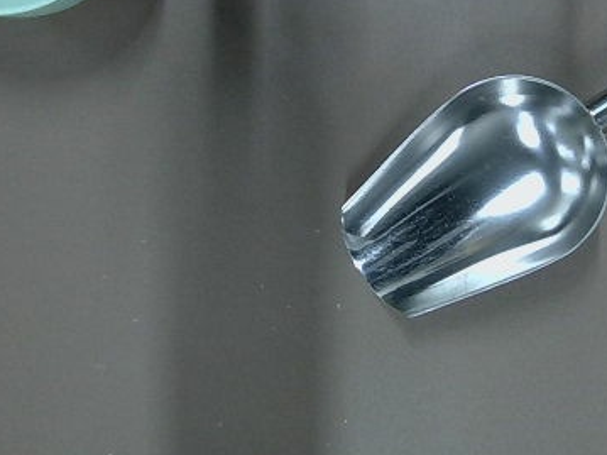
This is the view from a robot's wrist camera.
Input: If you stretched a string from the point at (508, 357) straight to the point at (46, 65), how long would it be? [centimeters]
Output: 31.0
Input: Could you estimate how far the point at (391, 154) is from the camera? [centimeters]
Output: 40.9
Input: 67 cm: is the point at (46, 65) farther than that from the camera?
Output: No.
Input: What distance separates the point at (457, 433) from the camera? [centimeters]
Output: 42.6
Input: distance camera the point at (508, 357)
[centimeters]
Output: 42.1
